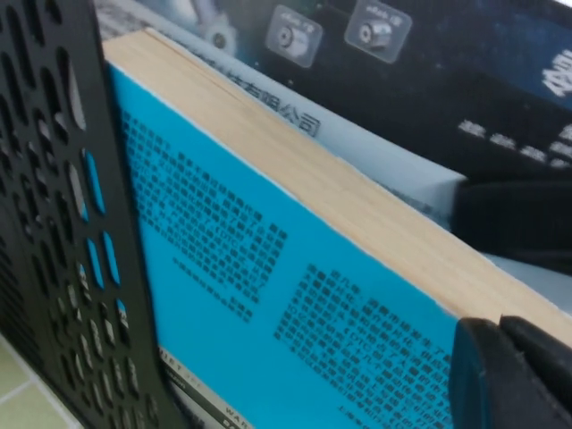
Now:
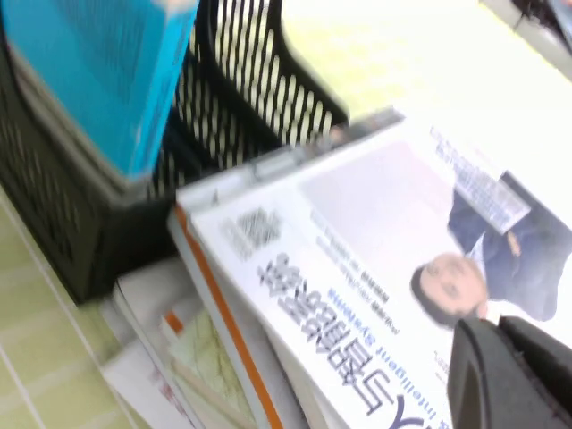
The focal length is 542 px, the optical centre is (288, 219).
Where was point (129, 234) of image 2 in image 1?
out of view
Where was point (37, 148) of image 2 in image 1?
out of view
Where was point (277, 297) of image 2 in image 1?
out of view
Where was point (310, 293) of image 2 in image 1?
out of view
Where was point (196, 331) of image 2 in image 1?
out of view
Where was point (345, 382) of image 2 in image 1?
out of view
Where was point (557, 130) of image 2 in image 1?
out of view
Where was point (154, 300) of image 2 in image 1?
out of view
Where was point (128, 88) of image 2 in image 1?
out of view
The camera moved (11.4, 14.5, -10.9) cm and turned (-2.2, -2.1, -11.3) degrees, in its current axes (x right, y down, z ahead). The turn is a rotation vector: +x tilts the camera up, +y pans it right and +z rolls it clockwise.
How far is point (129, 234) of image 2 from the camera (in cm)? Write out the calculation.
In image 1: out of view, so can't triangulate
Depth by eye ≈ 36.1 cm
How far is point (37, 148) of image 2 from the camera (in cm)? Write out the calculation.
In image 1: out of view, so can't triangulate
Depth by eye ≈ 37.2 cm
